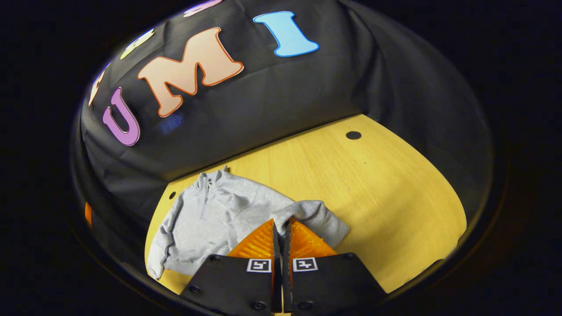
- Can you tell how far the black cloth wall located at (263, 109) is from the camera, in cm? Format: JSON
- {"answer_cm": 48.1}
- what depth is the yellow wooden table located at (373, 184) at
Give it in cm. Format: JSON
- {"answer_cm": 28.0}
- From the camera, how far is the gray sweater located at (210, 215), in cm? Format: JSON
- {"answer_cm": 36.8}
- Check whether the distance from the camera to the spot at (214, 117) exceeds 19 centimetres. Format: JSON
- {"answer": true}
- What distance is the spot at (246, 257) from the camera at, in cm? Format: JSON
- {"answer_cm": 7.0}
